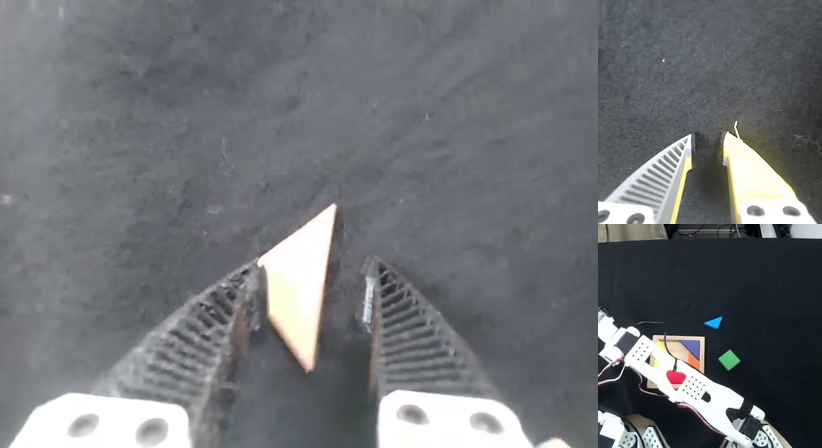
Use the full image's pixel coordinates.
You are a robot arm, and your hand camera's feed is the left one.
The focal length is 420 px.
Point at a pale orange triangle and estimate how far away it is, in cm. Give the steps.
Pixel: (300, 285)
Edges: (267, 280), (324, 288)
Apparent size = sqrt((324 - 267)^2 + (288 - 280)^2) = 58 px
Actual size: about 1.6 cm
Distance from the camera = focal length * actual size / apparent size = 420 * 1.6 / 58 = 11.6 cm
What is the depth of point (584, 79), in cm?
12.4
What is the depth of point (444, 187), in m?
0.126
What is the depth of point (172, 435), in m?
0.071
